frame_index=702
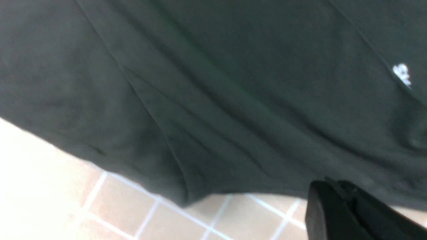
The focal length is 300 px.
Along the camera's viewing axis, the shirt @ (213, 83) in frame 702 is 235 mm out.
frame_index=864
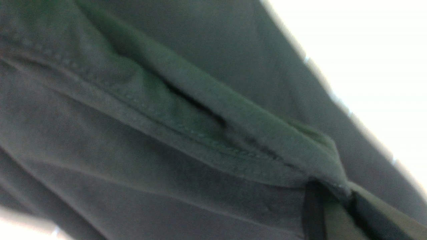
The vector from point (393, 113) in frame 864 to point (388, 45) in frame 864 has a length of 49 mm.
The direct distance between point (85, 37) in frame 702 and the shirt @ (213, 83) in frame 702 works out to 105 mm.
